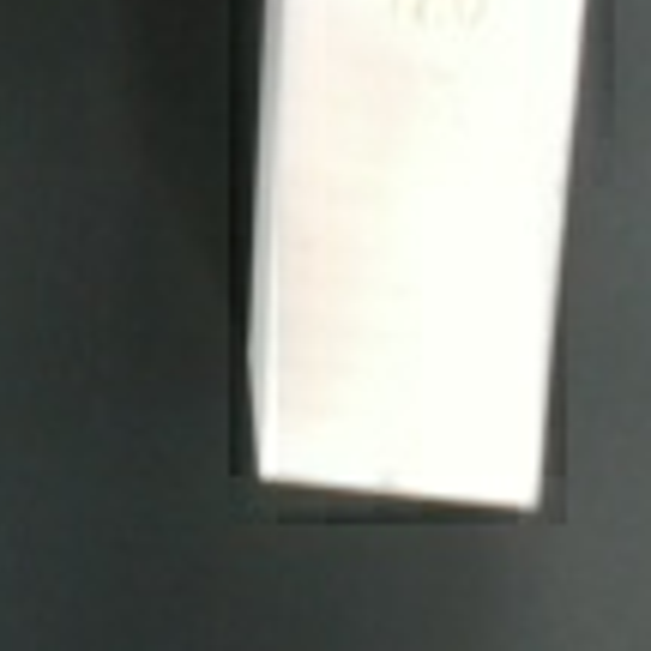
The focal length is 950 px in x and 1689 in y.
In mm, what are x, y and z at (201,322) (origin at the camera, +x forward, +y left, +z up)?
(130, 17, 0)

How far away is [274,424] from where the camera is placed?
0.334 feet

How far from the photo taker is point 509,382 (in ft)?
0.340

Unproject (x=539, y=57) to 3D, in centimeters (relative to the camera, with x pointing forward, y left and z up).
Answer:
(10.1, -2.2, 1.5)

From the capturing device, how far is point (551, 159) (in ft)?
0.334

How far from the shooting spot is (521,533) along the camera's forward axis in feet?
0.459

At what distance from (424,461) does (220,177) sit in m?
0.040

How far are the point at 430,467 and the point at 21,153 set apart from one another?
0.197 feet

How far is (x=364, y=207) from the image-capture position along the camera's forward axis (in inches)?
3.95

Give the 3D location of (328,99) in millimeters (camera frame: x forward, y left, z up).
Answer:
(99, 0, 13)

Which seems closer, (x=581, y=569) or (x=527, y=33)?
(x=527, y=33)

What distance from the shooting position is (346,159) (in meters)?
0.100

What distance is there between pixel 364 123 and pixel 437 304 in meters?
0.013

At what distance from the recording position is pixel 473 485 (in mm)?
104

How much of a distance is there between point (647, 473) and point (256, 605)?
0.057 meters

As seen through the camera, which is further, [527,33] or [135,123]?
[135,123]

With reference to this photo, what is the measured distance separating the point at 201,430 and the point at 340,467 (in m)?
0.035

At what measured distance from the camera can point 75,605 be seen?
13.3cm

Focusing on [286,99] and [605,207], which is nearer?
[286,99]

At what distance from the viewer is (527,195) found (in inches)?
4.01
